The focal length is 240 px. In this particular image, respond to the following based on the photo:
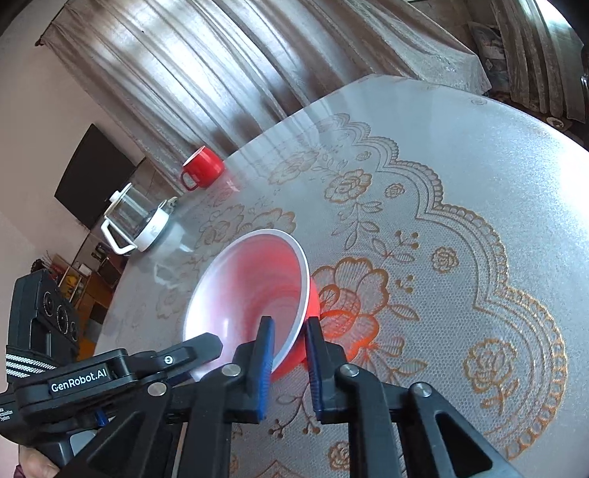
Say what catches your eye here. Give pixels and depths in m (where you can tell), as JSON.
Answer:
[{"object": "glass kettle", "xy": [137, 220]}, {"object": "floral-patterned worktop", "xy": [472, 181], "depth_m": 0.166}, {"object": "red bowl", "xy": [255, 287], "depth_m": 0.187}, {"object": "red mug", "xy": [202, 167], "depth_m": 0.554}]

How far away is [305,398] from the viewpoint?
0.433ft

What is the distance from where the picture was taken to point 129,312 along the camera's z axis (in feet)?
1.31

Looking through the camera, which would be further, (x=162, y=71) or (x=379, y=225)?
(x=162, y=71)

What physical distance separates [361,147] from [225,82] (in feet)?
4.85

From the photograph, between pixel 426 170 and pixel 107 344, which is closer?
pixel 426 170

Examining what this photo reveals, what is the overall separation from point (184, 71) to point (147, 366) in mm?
1757

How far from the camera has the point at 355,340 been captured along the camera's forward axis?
14.4 cm

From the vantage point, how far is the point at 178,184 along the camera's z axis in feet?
5.74

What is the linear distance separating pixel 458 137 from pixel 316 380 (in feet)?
0.91

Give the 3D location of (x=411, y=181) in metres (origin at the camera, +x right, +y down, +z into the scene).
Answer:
(0.112, -0.057, 0.208)

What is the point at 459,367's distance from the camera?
0.312 ft

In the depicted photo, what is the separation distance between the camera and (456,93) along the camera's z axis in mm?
268

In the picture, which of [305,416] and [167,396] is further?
[305,416]

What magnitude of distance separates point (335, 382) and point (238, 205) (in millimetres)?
350

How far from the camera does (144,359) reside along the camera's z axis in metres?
0.10

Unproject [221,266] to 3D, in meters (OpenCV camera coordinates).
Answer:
(-0.058, 0.021, 0.185)

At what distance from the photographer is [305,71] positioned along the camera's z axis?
1.33 metres
